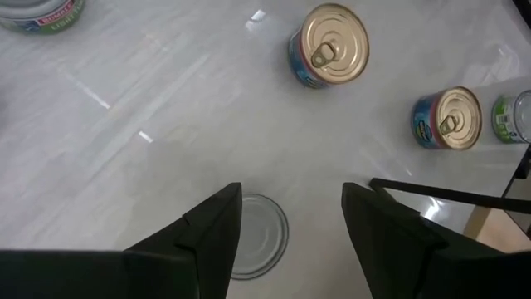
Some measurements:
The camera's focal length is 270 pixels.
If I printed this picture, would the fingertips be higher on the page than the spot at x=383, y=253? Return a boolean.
True.
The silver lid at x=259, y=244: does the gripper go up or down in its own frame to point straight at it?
The gripper should go down.
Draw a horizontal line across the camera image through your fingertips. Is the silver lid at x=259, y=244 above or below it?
In the camera image, the silver lid at x=259, y=244 is below the fingertips.
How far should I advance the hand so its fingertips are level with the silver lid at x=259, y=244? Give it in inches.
4.9 in more.
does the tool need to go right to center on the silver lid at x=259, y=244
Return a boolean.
False
